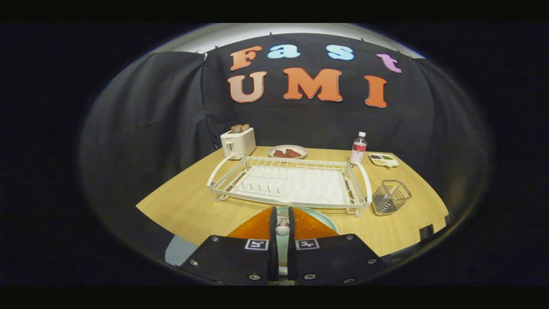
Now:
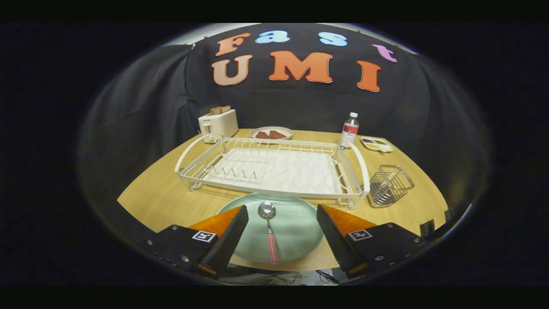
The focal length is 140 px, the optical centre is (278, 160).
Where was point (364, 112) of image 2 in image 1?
[372, 128]
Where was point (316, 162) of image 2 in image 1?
[329, 179]
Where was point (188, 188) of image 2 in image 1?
[215, 199]
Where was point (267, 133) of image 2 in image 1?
[284, 151]
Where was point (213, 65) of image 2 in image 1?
[229, 80]
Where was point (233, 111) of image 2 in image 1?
[252, 130]
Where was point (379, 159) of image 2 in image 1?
[385, 173]
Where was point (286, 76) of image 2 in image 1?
[300, 95]
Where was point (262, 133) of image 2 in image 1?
[279, 151]
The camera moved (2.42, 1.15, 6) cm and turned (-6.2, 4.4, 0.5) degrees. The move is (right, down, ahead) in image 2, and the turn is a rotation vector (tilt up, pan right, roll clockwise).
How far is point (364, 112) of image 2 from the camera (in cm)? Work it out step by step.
Same point in image 1: (372, 128)
Lens distortion: too large to triangulate
Estimated depth ≈ 63.4 cm
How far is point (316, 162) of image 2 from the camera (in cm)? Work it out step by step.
Same point in image 1: (329, 179)
Lens distortion: small
Without the rotation = (329, 179) rotated by (6.2, -4.4, -0.5) degrees = (317, 163)
Shift in x = 317 - 316 = 1 px, too small to triangulate
Estimated depth ≈ 42.6 cm
